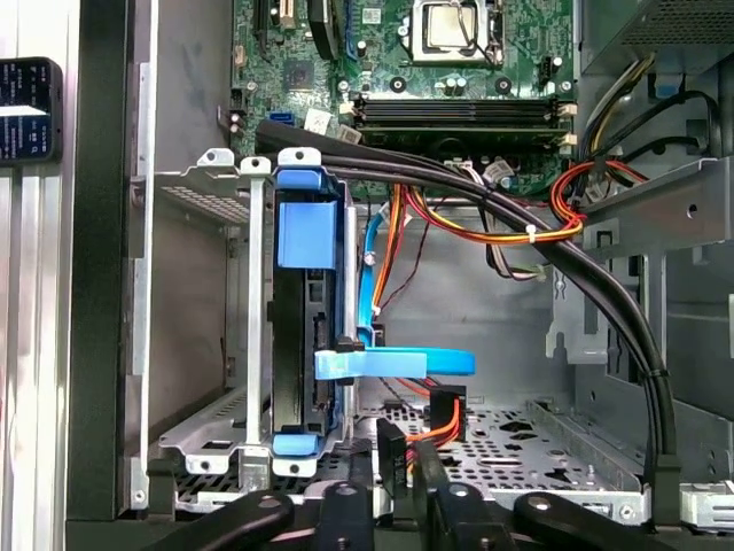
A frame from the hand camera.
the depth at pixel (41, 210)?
~348 millimetres
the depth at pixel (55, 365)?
~344 millimetres
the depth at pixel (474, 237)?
~242 millimetres
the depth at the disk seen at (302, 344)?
~183 millimetres
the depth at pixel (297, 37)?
~325 millimetres
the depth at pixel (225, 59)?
~323 millimetres
